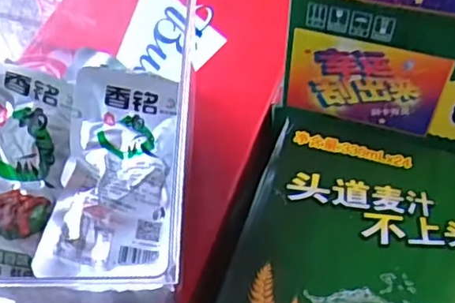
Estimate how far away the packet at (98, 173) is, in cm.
39.6
